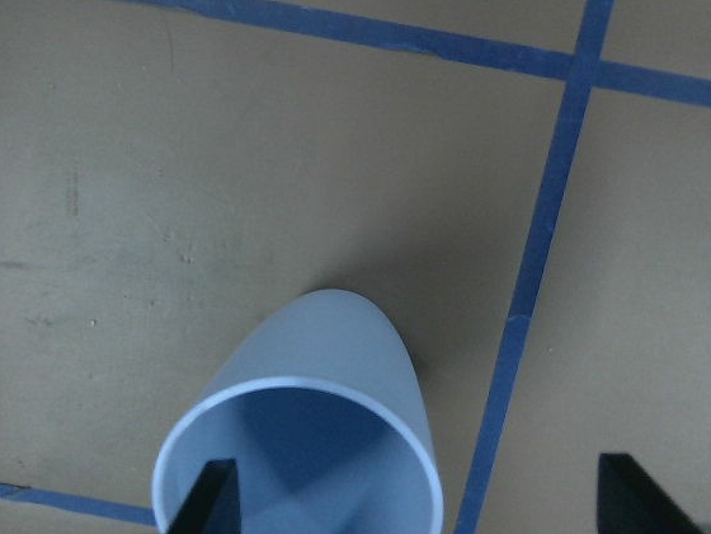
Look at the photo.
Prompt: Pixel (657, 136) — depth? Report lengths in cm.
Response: Measured from the camera, pixel (657, 136) is 22.3 centimetres away.

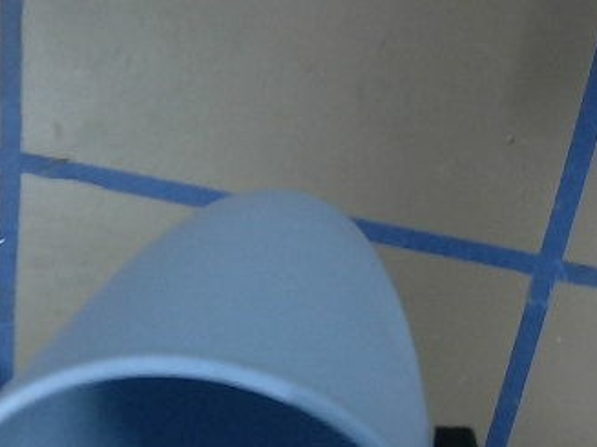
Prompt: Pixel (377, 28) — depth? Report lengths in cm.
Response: Measured from the camera, pixel (377, 28) is 32.8 centimetres away.

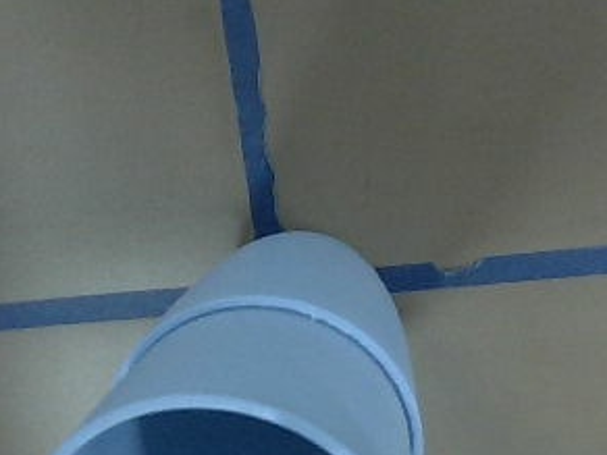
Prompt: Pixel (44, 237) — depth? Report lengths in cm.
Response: Measured from the camera, pixel (44, 237) is 33.7 centimetres away.

